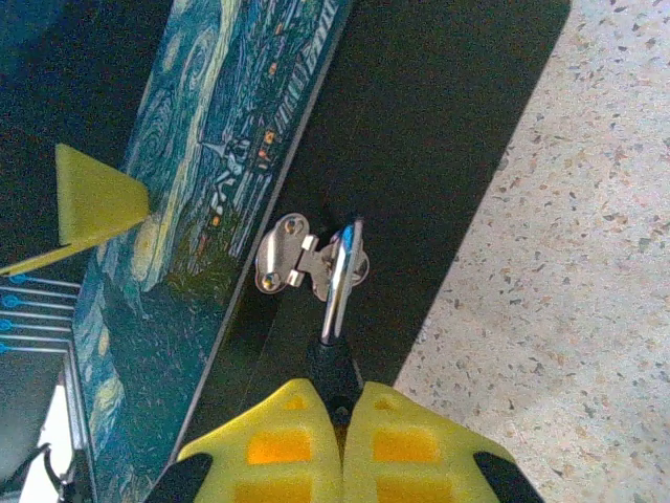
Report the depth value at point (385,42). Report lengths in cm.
around 9.9 cm
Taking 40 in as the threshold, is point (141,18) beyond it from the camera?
no
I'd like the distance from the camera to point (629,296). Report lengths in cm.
around 11.4 cm
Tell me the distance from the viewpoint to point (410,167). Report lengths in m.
around 0.120 m
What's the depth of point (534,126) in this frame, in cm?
around 14.5 cm
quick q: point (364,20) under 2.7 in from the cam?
no
